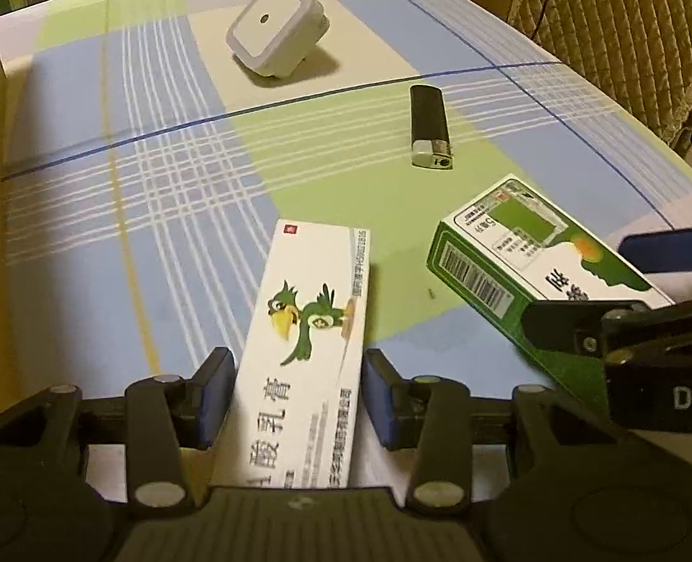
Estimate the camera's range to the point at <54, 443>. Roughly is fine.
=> It's roughly 0.07 metres from the lens.
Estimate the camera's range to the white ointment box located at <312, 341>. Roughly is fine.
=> It's roughly 0.15 metres from the lens.
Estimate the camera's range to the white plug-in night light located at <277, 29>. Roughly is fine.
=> It's roughly 0.27 metres from the lens.
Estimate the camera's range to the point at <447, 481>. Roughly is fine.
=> It's roughly 0.07 metres from the lens.
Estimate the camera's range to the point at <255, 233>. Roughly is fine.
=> It's roughly 0.22 metres from the lens.
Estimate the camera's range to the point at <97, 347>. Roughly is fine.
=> It's roughly 0.17 metres from the lens.
